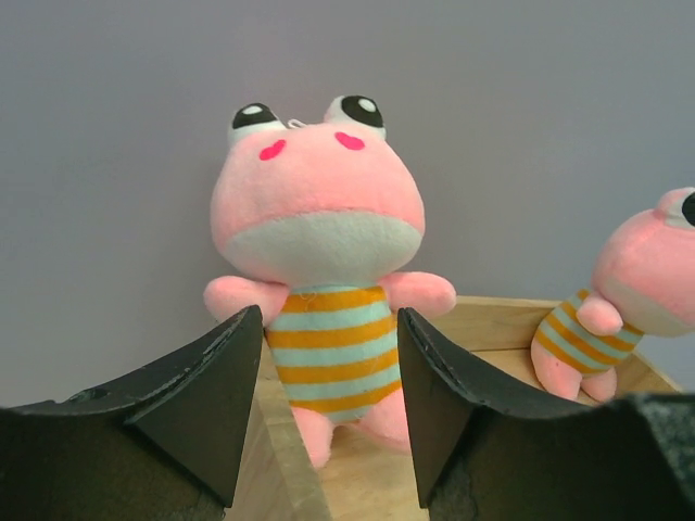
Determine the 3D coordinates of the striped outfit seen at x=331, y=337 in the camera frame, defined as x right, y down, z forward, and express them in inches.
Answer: (-0.3, 1.4, 8.6)
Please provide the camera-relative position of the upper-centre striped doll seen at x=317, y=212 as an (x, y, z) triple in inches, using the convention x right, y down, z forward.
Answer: (-0.5, -1.0, 7.9)
